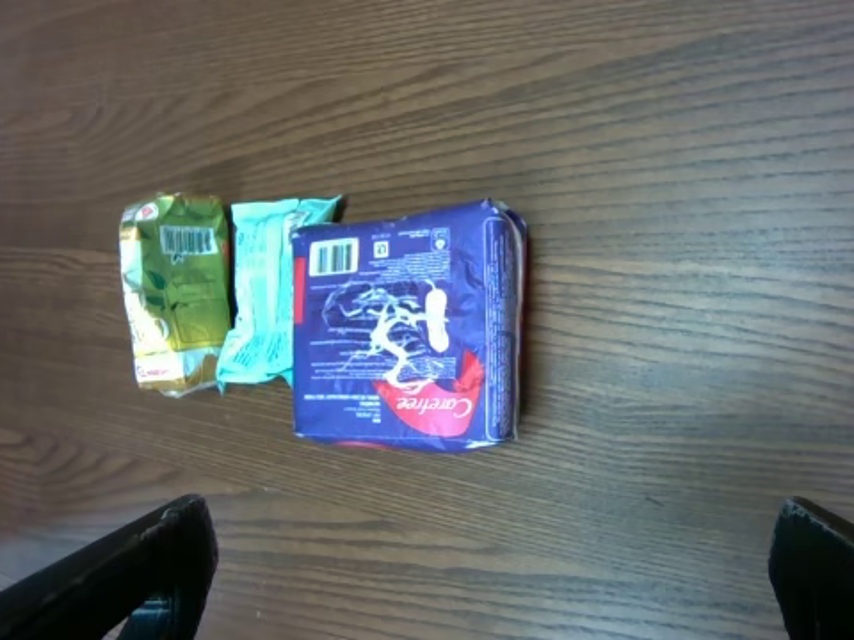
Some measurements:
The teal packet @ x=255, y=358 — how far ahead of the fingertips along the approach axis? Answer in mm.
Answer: Along the tool axis, the teal packet @ x=255, y=358 sits beyond the tool tip by 245 mm.
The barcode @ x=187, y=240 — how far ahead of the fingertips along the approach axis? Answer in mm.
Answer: Along the tool axis, the barcode @ x=187, y=240 sits beyond the tool tip by 263 mm.
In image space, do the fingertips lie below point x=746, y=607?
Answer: No.
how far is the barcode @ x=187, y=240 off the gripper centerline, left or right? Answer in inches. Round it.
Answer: The horizontal offset in the image from the tool tip to the barcode @ x=187, y=240 is 7 in left.
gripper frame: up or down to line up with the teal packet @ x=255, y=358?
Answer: In the end effector's frame, pointing straight at the teal packet @ x=255, y=358 requires the gripper to move down.
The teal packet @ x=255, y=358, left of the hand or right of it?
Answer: Relative to my fingers, the teal packet @ x=255, y=358 is on my left.
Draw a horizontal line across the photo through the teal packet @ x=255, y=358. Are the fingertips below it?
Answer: Yes.
